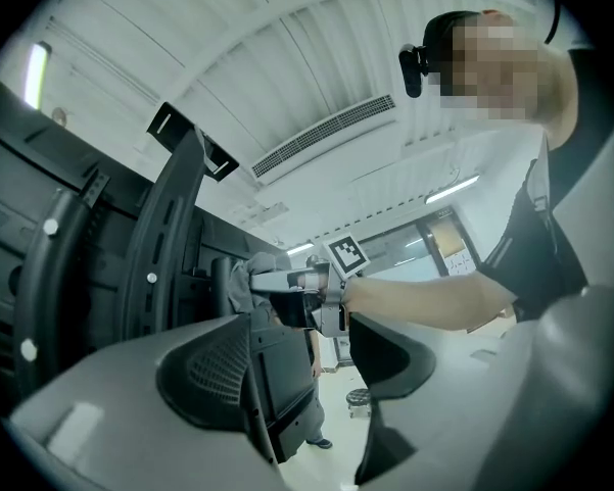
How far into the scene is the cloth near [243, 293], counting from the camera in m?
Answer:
0.21 metres
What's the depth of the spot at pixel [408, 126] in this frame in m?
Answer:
1.35 metres
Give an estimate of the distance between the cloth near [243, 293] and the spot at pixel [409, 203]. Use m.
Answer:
3.74 metres
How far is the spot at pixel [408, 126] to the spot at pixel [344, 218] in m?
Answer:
2.03 metres
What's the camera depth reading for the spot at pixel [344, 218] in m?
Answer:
3.15 metres
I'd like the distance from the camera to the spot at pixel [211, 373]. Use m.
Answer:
0.05 metres
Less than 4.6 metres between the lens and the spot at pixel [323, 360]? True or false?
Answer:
true
